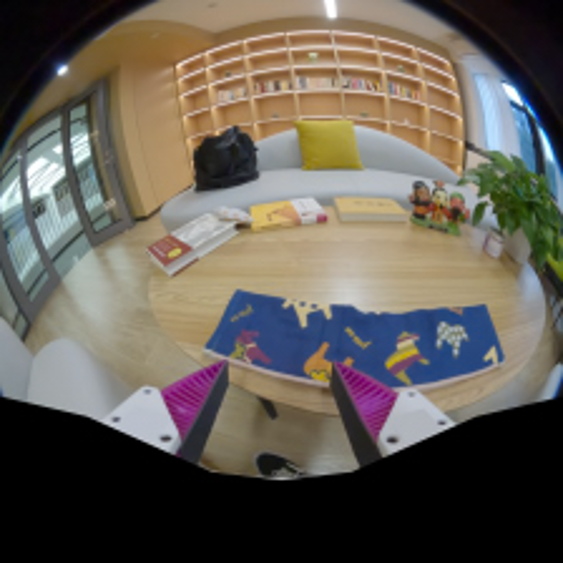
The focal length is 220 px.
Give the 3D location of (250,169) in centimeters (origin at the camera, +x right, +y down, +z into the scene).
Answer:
(-18.1, -63.2, 113.1)

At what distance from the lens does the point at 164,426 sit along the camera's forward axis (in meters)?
0.07

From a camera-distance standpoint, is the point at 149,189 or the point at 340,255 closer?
the point at 340,255

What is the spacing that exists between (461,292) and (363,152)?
132.7 centimetres

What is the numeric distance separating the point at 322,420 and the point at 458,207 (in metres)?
0.78

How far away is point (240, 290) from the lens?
0.38 metres

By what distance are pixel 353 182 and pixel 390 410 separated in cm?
114.0

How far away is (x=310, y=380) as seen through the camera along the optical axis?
244mm

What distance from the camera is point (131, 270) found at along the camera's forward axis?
4.567 feet

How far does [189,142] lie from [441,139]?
11.802 ft

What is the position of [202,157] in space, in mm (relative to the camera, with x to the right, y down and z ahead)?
(-417, -648, 967)

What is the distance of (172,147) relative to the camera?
2192mm

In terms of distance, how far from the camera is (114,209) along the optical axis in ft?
6.33

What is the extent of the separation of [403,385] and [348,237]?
367mm

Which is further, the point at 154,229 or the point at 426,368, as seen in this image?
the point at 154,229

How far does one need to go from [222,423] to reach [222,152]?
1.21 m

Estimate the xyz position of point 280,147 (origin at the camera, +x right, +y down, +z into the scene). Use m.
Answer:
(-0.011, -0.908, 1.299)

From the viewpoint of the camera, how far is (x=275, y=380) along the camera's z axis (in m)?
0.26

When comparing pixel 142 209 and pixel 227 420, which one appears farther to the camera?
pixel 142 209

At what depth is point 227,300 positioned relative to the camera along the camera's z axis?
0.38 m

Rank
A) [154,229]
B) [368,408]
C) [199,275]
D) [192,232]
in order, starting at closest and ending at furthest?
[368,408] < [199,275] < [192,232] < [154,229]

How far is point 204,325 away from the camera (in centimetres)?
33.9

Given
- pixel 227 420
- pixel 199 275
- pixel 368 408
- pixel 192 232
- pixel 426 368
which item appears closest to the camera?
pixel 368 408
